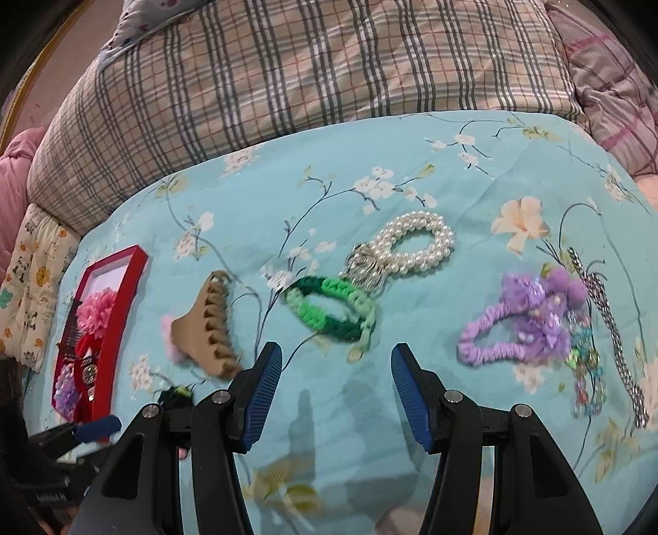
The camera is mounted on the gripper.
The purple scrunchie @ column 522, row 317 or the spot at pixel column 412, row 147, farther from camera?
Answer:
spot at pixel column 412, row 147
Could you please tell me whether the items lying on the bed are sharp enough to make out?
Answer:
Yes, the items on the bed are reasonably sharp and easy to make out.
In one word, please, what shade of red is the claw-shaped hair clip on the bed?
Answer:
Brown, not red.
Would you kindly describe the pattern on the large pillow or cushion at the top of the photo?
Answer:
It has a plaid pattern of dark crossing lines on a pale background.
